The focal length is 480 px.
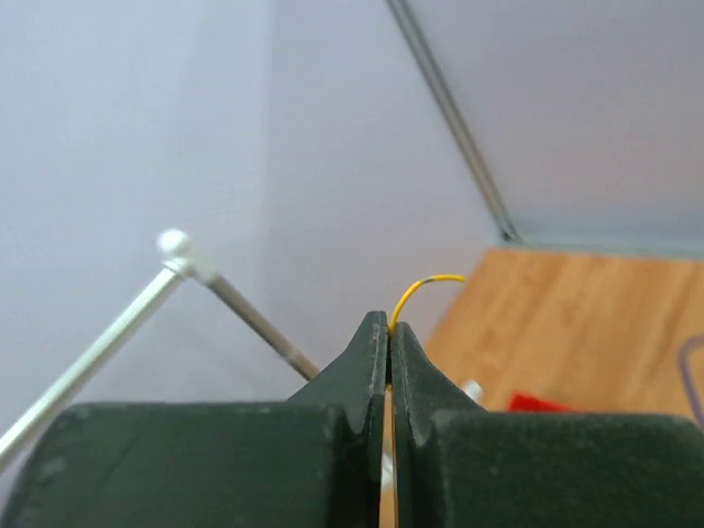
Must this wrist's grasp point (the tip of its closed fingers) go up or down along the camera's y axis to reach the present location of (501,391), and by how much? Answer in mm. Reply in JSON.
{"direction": "down", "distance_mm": 205}

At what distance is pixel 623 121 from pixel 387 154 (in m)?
0.421

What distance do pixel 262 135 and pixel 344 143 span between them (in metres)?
0.160

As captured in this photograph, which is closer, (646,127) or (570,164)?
(646,127)

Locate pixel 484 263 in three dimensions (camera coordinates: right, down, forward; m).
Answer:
(0.314, -0.001, 1.102)

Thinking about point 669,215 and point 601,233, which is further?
point 601,233

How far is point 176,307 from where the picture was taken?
0.697m

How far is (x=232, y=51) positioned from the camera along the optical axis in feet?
2.348

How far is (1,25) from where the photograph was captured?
0.557 meters

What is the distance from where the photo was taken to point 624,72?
0.719 metres

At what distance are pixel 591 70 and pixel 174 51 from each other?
641 millimetres

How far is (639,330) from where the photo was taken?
2.461 ft

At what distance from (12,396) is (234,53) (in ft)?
1.759

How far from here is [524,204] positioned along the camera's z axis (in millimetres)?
1068

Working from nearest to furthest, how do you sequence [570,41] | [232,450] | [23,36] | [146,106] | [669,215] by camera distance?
1. [232,450]
2. [23,36]
3. [146,106]
4. [570,41]
5. [669,215]

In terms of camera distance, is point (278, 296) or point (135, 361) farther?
point (278, 296)

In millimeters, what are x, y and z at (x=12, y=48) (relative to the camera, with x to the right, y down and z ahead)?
(-379, -241, 564)

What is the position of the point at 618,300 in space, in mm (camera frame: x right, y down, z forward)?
(482, 67, 817)

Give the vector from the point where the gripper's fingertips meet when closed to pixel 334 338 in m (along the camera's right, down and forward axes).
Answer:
(-0.042, 0.118, 0.742)

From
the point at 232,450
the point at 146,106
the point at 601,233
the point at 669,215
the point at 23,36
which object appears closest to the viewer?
the point at 232,450

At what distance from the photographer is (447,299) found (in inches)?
41.41

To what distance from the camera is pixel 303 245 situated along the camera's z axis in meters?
0.819

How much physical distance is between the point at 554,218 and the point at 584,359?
0.379 metres

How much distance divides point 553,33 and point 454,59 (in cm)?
20.4

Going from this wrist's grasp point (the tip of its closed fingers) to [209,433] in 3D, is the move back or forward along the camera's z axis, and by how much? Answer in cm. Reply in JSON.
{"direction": "back", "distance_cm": 11.5}

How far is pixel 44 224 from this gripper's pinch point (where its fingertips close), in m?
0.590

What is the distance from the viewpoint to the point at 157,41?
0.652 meters
